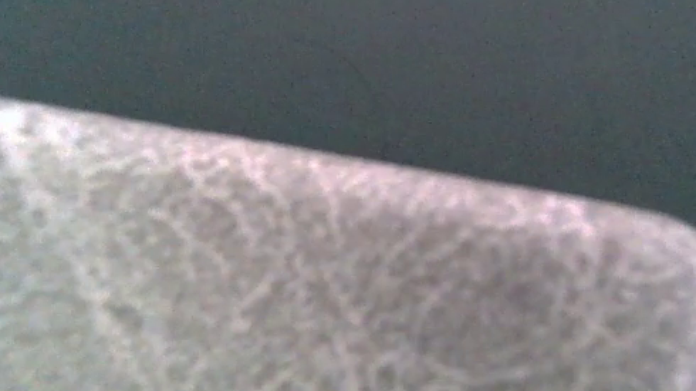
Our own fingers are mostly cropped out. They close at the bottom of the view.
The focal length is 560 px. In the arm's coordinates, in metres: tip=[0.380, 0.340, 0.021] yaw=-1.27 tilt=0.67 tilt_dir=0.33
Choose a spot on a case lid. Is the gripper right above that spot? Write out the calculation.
Case lid: at (348, 309)
Spot straight below the gripper: (413, 374)
Error right in the image: about -0.002 m
Error up in the image: about 0.011 m
Image right, in the arm's axes = (cos(yaw), sin(yaw)) = (cos(-1.27), sin(-1.27)) = (0.296, -0.955)
Image up, in the arm's axes = (-sin(yaw), cos(yaw)) = (0.955, 0.296)
Move = error right * image right + error up * image up = -0.002 * (0.296, -0.955) + 0.011 * (0.955, 0.296) = (0.010, 0.005) m
New position = tip + move = (0.380, 0.340) + (0.010, 0.005) = (0.390, 0.345) m
Length of the move = sqrt(0.010^2 + 0.005^2) = 0.011 m
Lined up (within 0.02 m)? 0.011 < 0.02, so yes
